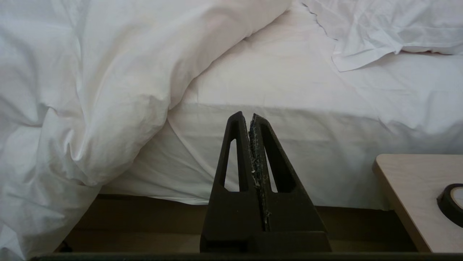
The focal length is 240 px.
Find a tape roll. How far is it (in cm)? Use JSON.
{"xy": [450, 197], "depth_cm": 29.2}
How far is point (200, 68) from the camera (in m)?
0.403
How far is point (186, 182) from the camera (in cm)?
47.2
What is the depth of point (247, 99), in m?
0.387
